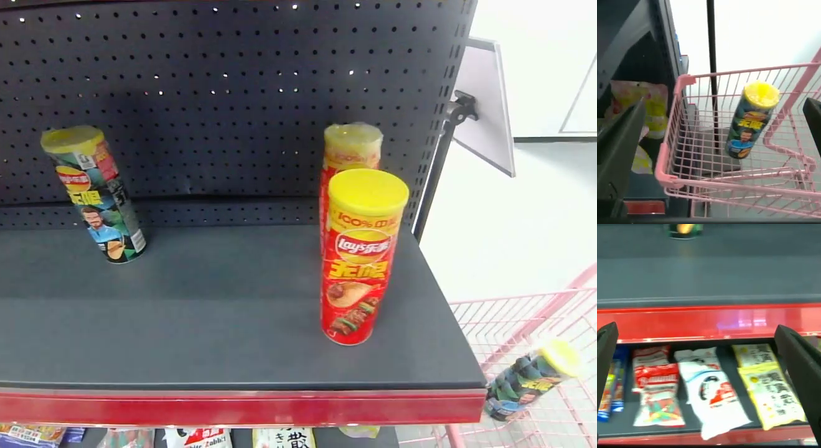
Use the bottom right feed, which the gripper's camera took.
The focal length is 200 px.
- Give me the direct distance from the surface at (775, 424) to the shelf at (670, 267).
A. 27.3 centimetres
B. 44.7 centimetres
- B.
- Estimate depth: the shelf at (670, 267).
A. 40.9 centimetres
B. 19.0 centimetres
C. 27.9 centimetres
D. 13.0 centimetres
- C.
- the depth at the surface at (730, 283)?
A. 13.0 centimetres
B. 25.6 centimetres
- B.
- What's the distance from my viewpoint to the surface at (600, 318)?
A. 3.6 centimetres
B. 11.4 centimetres
C. 6.4 centimetres
D. 20.4 centimetres
- D.
- Who's farther from the camera here, the surface at (669, 367) or the surface at (686, 241)?
A. the surface at (686, 241)
B. the surface at (669, 367)
- B.
- At what distance from the camera does the surface at (712, 403) appear?
A. 10.9 centimetres
B. 23.6 centimetres
C. 110.4 centimetres
D. 51.1 centimetres
- D.
